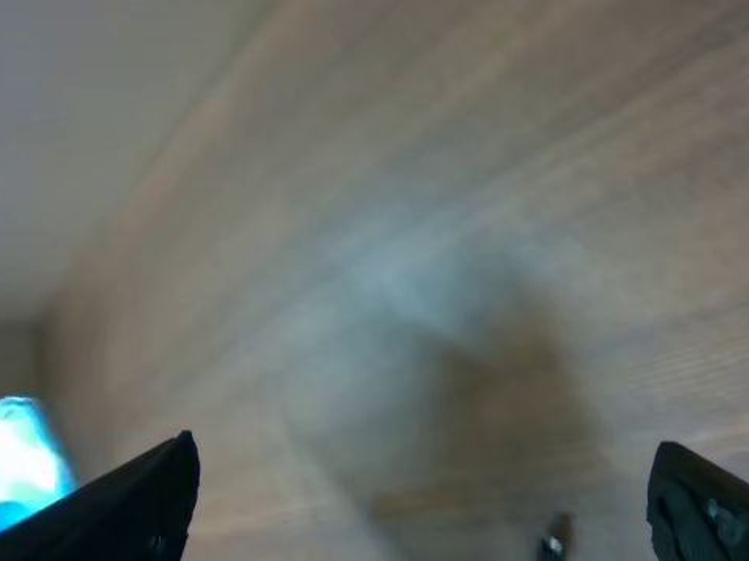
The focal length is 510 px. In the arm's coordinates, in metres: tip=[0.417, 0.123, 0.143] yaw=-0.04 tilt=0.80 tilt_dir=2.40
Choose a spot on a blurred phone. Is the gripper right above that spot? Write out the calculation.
Blurred phone: at (0, 458)
Spot straight below the gripper: (648, 377)
Gap right in the image ~ -0.126 m
Gap up in the image ~ -0.016 m
Image right, in the arm's axes = (cos(yaw), sin(yaw)) = (cos(-0.04), sin(-0.04)) = (0.999, -0.040)
Image up, in the arm's axes = (-sin(yaw), cos(yaw)) = (0.040, 0.999)
Move = gap right * image right + gap up * image up = -0.126 * (0.999, -0.040) + (-0.016) * (0.040, 0.999) = (-0.127, -0.011) m
New position = tip + move = (0.417, 0.123) + (-0.127, -0.011) = (0.290, 0.112) m
Distance to move = sqrt((-0.127)**2 + (-0.011)**2) = 0.127 m
Lined up (within 0.02 m)? 0.127 >= 0.02, so no
